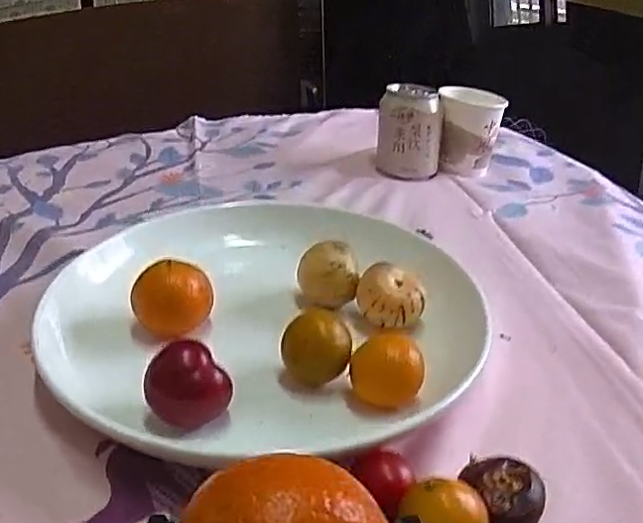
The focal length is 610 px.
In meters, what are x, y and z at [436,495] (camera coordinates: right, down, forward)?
(0.045, 0.087, 0.217)

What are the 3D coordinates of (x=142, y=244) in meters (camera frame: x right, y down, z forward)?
(-0.122, -0.014, 0.409)

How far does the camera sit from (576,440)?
0.960 feet

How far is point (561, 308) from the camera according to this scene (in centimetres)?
40.7

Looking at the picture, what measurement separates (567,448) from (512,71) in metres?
1.284

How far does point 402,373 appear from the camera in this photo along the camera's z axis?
287mm

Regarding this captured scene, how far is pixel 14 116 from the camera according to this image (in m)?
1.140

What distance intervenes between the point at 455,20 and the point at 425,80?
0.544 ft

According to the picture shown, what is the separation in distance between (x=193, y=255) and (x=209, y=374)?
168 mm

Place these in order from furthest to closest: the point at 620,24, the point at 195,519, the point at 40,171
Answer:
the point at 620,24 > the point at 40,171 > the point at 195,519

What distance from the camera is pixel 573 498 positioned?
25.7cm

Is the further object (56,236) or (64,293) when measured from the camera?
(56,236)

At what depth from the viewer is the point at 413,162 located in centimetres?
61.1

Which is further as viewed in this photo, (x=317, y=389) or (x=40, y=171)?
(x=40, y=171)

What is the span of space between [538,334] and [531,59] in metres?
1.216

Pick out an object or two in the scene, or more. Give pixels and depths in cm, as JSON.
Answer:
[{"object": "paper cup", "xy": [470, 129], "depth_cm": 60.7}, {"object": "drink can", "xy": [406, 129], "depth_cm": 59.7}, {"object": "white plate", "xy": [66, 362], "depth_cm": 29.5}]

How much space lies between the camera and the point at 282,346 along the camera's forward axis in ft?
1.005

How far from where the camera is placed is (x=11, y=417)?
0.284 metres
